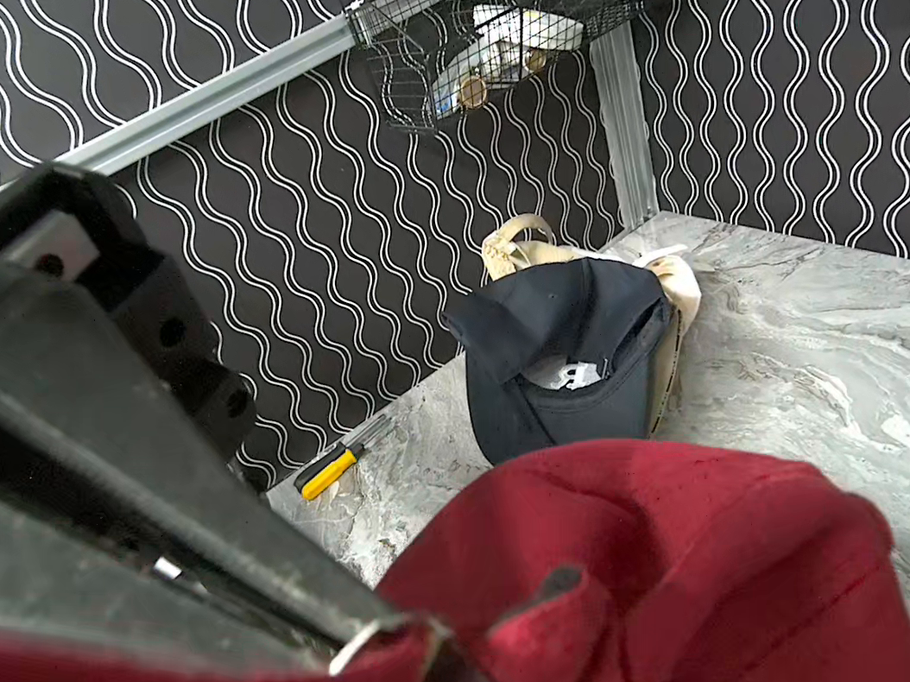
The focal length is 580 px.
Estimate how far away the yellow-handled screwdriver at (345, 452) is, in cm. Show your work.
Actual size ≈ 13.8 cm
Edges: (300, 492), (385, 417)
Size in the image = √((385 − 300)² + (492 − 417)²) = 113 px
Depth = focal length × actual size ÷ size in the image = 580 × 13.8 ÷ 113 = 70.8 cm
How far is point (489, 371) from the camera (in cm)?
55.5
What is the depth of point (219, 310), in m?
0.694
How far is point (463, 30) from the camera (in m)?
0.703
